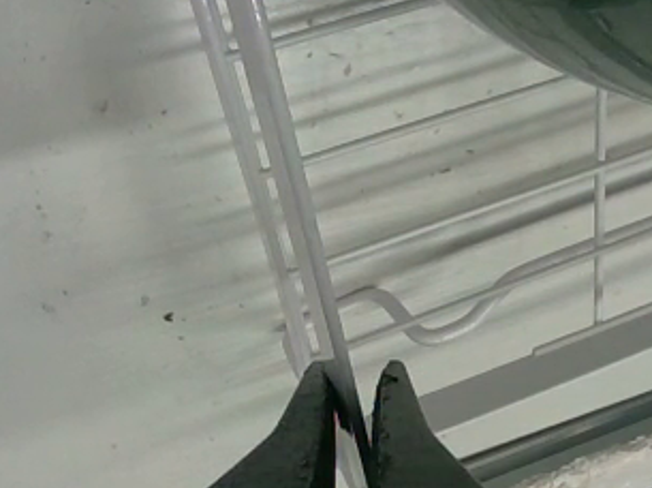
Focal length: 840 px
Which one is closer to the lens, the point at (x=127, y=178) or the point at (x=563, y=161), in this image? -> The point at (x=127, y=178)
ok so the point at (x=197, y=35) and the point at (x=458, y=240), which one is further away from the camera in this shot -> The point at (x=458, y=240)
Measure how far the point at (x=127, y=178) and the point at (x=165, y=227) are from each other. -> Approximately 0.7 in
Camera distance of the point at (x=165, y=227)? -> Approximately 8.7 in
